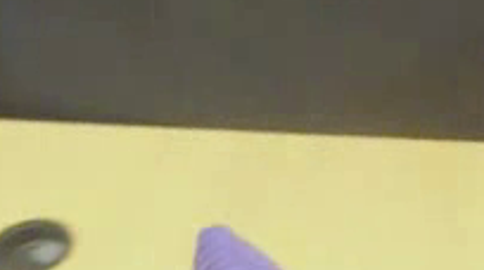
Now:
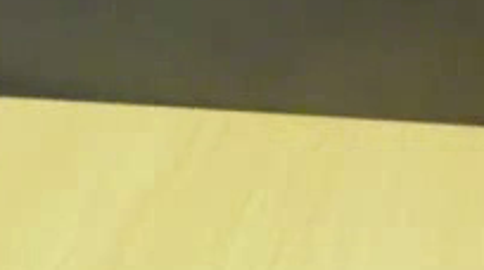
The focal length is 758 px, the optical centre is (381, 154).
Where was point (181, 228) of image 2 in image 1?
[240, 184]
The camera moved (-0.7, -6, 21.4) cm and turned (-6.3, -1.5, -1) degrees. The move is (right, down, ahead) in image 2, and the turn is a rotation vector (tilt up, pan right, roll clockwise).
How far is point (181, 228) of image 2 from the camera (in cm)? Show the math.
Match in image 1: (240, 184)
Lens distortion: too large to triangulate
Depth by eye ≈ 25.0 cm
